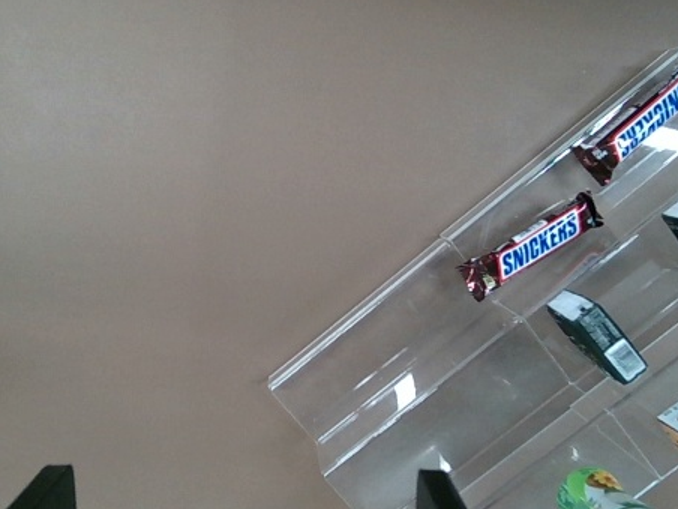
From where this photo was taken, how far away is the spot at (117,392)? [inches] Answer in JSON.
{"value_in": 23.5}

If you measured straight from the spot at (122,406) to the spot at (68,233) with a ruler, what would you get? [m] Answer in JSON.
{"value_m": 0.185}

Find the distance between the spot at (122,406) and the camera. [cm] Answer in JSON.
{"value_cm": 59.9}

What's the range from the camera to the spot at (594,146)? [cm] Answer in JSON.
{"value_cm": 54.6}

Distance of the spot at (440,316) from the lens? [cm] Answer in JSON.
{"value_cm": 60.6}

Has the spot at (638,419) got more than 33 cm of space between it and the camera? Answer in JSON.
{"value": true}

